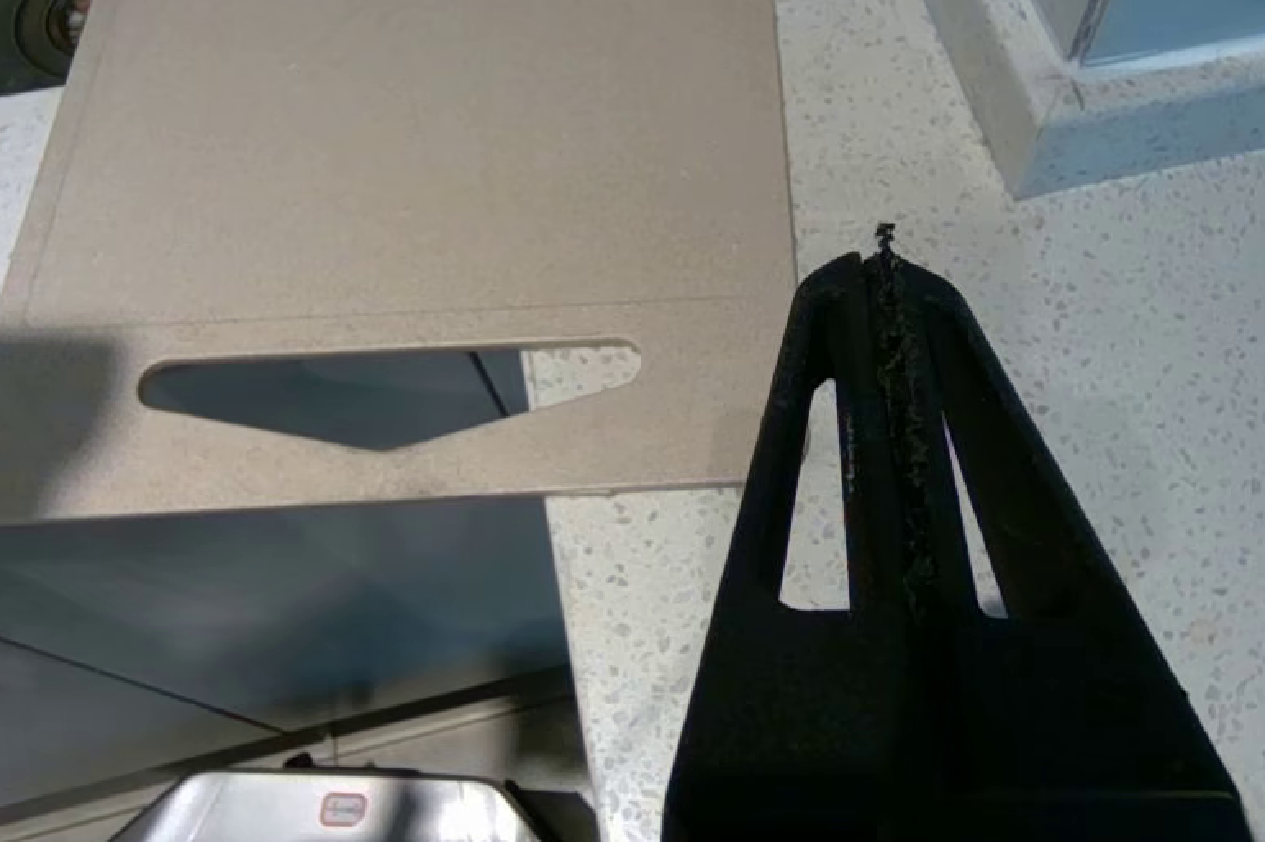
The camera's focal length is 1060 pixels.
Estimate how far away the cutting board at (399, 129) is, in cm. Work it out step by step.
Real size: about 25.6 cm
Edges: (53, 129), (782, 129)
Size in pixels = 782 - 53 = 729 px
Distance from the camera = focal length * real size / size in pixels = 1060 * 25.6 / 729 = 37.2 cm
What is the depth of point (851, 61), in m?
0.386
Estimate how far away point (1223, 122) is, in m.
0.353
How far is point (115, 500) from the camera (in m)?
0.307
